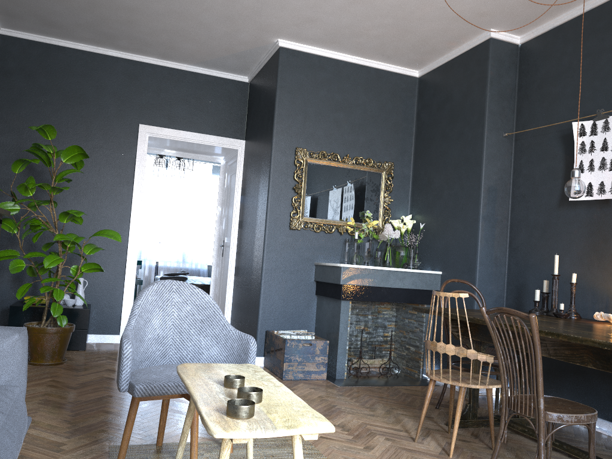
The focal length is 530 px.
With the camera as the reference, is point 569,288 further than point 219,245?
No

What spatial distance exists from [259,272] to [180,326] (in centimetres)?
229

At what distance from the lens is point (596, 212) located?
3658 millimetres

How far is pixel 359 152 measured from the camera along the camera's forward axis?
5.20 m

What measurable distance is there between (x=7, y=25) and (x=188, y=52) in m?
1.69

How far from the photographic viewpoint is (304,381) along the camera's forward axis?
168 inches

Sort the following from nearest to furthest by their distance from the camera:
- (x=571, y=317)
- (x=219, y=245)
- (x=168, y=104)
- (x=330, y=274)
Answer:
(x=571, y=317)
(x=330, y=274)
(x=168, y=104)
(x=219, y=245)

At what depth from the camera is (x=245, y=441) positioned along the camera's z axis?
1247mm

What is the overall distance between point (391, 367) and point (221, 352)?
293 cm

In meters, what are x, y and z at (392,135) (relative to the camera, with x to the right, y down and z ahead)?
(0.87, -1.03, 5.33)

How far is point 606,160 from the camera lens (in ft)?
11.5

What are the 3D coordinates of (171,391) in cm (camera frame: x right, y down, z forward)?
(-56, 64, 222)

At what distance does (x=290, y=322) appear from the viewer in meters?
4.91

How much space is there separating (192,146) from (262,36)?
5.91 ft

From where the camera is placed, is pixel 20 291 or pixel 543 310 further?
pixel 20 291

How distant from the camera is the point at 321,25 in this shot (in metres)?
4.55

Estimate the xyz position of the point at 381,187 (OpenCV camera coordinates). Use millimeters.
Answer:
(742, -495, 5245)

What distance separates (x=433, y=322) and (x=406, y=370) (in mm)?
540

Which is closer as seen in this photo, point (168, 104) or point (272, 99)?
point (272, 99)

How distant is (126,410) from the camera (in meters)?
3.13

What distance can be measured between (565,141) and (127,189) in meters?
4.11

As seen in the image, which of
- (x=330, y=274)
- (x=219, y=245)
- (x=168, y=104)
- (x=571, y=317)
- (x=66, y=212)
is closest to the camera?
(x=571, y=317)

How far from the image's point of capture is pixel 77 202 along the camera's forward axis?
17.5 feet
